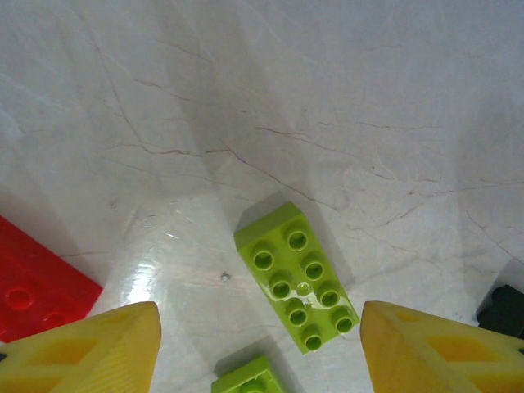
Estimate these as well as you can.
Question: Which way, right or left, should the robot turn its wrist to bring the red lego at (36,287) to the middle of the picture?
Answer: Left.

Question: If a push sent the red lego at (36,287) sliding toward the lime lego at (298,277), which direction would it head from the camera's viewpoint, right or left?
Answer: Right.

